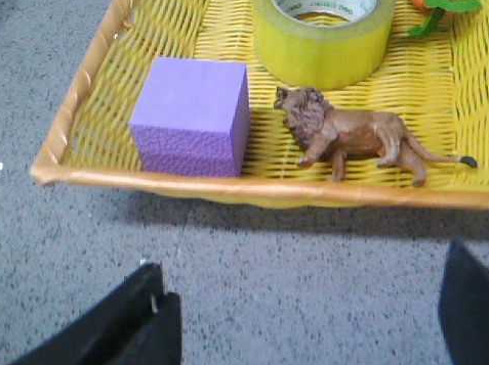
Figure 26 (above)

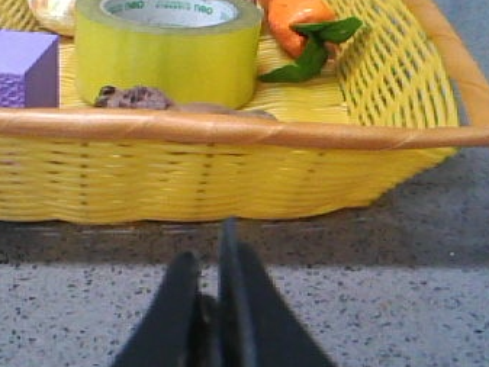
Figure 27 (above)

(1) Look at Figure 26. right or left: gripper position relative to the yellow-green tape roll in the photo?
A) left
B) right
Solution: A
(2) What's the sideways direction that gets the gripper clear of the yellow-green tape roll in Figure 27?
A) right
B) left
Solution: A
